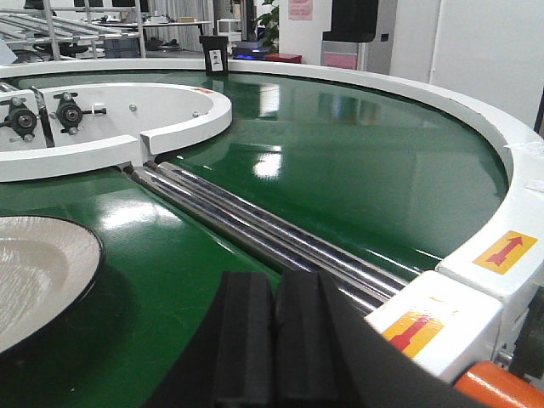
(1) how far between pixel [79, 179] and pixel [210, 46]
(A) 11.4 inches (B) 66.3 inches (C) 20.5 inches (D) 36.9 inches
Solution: (D)
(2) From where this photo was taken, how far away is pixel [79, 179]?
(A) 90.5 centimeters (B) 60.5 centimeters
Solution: (B)
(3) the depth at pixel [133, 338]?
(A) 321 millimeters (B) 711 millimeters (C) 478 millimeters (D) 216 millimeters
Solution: (A)
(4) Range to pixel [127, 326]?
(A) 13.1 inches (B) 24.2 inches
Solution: (A)
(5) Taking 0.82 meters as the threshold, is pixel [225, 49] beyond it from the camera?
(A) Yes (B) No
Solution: (A)
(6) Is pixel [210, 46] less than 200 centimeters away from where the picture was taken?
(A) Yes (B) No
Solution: (A)
